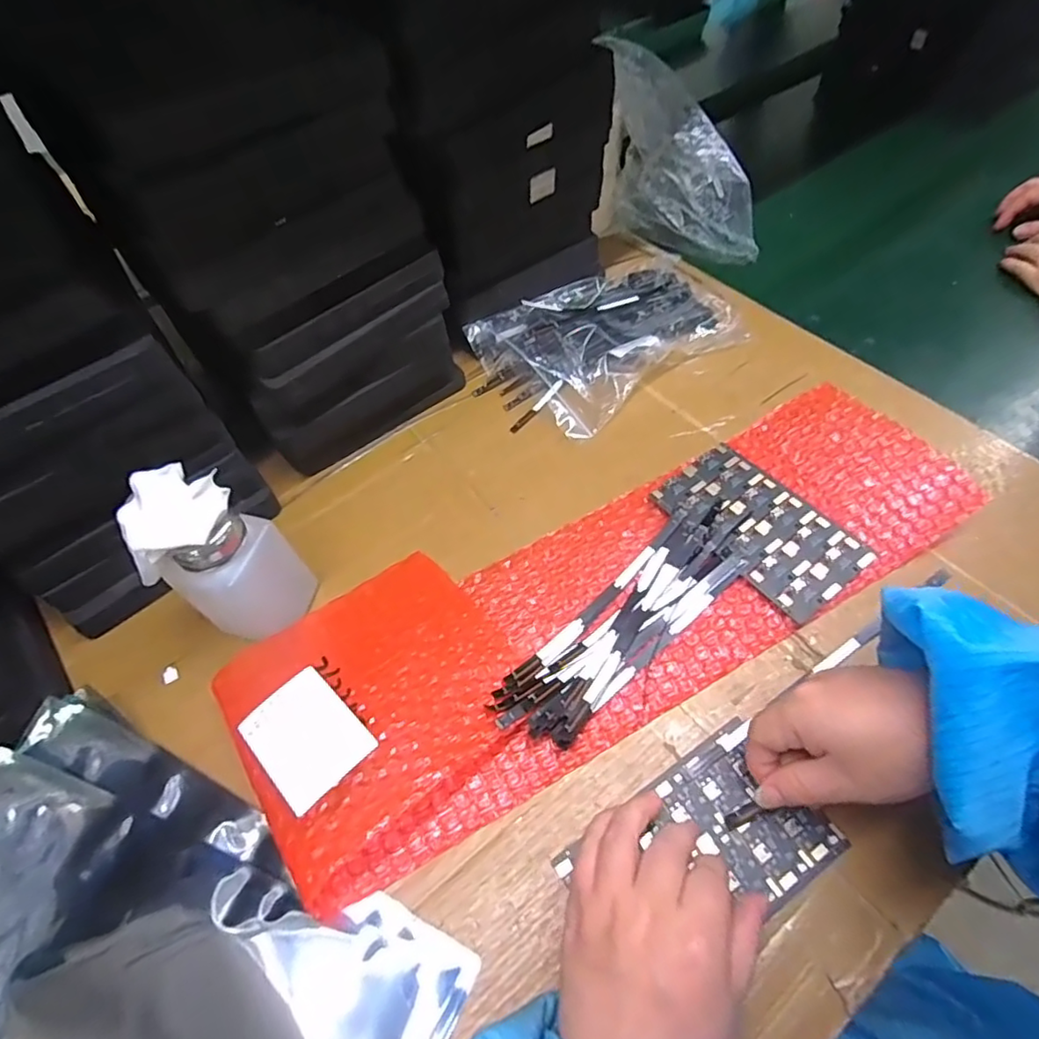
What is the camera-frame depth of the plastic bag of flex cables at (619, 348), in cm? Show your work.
Edge pixels: (505, 408), (722, 299)
Real size parallel to the image plane ≈ 21.0 cm
Size in pixels = √((722 - 505)² + (408 - 299)²) = 243 px
Focal length ≈ 590 px
Distance = focal length · real size / size in pixels = 590 · 21.0 / 243 = 51.0 cm
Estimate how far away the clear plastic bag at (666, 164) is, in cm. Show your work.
Edge pixels: (601, 36), (752, 261)
Real size parallel to the image plane ≈ 25.1 cm
Size in pixels = √((752 - 601)² + (261 - 36)²) = 271 px
Distance = focal length · real size / size in pixels = 590 · 25.1 / 271 = 54.6 cm
